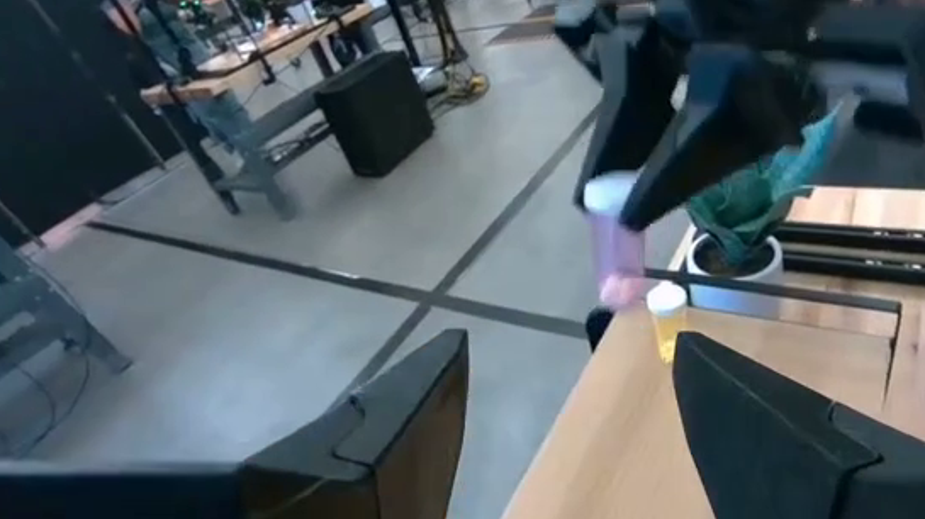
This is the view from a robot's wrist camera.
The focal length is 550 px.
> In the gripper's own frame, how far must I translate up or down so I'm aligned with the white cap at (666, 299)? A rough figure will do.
down 4 in
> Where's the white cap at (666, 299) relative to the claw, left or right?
right
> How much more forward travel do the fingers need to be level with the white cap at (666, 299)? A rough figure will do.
approximately 10 in
